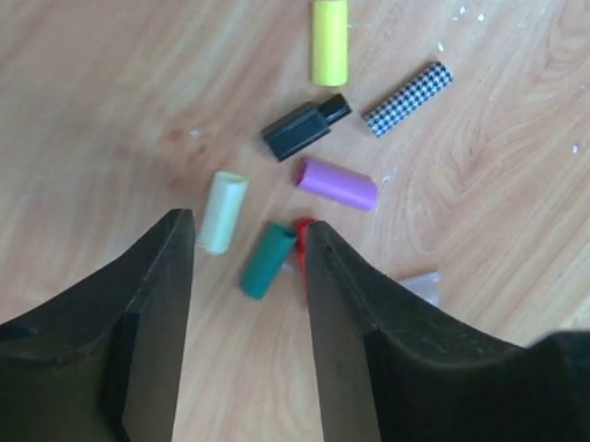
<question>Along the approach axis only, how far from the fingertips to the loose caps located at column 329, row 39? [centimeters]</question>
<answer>Approx. 8.3 centimeters.</answer>
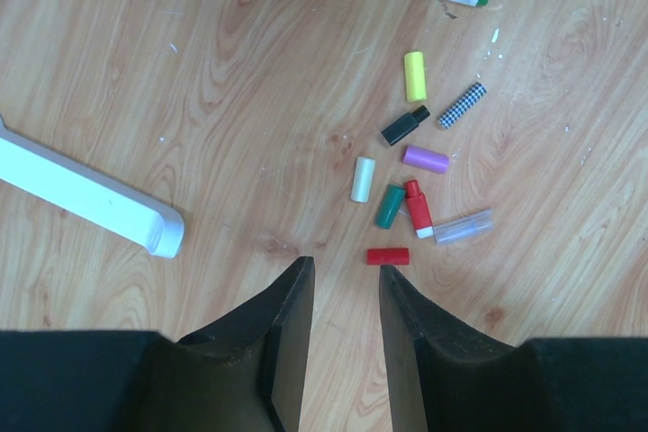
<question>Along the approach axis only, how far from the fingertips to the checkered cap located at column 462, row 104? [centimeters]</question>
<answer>Approx. 14.2 centimeters.</answer>
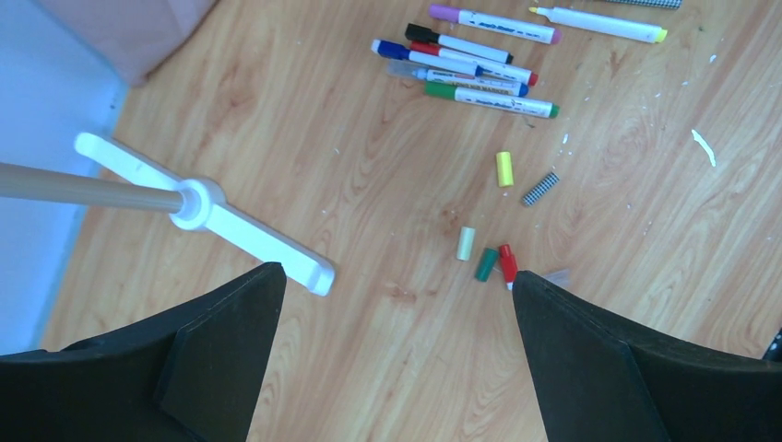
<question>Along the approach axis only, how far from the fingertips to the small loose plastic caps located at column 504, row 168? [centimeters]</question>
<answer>Approx. 18.7 centimeters.</answer>
